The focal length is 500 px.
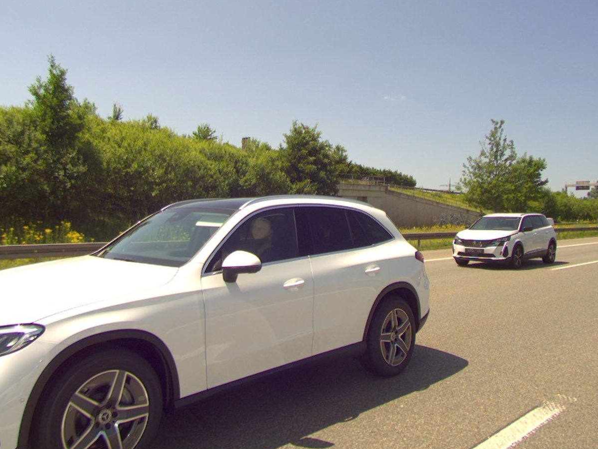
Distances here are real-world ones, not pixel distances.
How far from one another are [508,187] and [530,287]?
3927 cm

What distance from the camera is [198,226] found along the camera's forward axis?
4.97 m

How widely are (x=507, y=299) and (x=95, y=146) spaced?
18358mm

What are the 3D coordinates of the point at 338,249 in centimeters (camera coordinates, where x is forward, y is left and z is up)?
(429, -33, -20)

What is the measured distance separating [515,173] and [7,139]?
44746 millimetres

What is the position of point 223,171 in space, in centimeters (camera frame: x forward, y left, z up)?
(2640, 412, 276)

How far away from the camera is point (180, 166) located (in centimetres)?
2409

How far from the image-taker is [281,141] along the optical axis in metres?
33.0

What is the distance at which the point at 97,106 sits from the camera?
33.5 meters

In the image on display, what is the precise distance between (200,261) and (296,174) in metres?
28.6

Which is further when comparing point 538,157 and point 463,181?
point 538,157

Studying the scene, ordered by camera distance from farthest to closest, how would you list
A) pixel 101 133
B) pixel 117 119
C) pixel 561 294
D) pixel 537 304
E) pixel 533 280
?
pixel 117 119, pixel 101 133, pixel 533 280, pixel 561 294, pixel 537 304

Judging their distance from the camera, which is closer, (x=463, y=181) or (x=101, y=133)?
(x=101, y=133)

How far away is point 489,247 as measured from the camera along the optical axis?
49.5 feet

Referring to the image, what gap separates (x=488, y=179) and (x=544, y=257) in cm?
3073

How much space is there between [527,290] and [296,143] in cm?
2272

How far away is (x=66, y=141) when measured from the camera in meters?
20.4

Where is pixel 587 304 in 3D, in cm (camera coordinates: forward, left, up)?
(898, -483, -129)

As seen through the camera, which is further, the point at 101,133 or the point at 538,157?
the point at 538,157

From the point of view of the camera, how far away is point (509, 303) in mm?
8827

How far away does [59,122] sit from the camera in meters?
20.4

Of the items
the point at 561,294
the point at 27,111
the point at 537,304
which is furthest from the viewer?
the point at 27,111

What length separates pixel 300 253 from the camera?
14.8 feet
